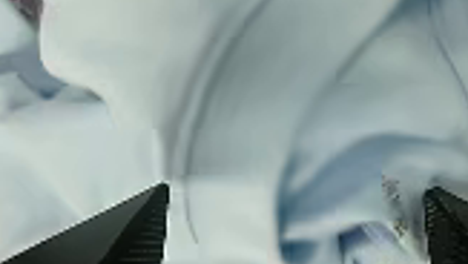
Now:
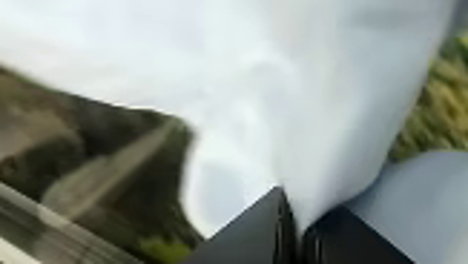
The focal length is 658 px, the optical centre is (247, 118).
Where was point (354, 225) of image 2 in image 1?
on the gripper
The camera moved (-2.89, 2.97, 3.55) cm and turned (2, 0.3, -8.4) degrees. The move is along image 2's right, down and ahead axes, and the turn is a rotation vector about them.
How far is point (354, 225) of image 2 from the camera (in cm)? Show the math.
In image 1: it moves with the camera, so can't triangulate
Estimated depth ≈ 14.7 cm
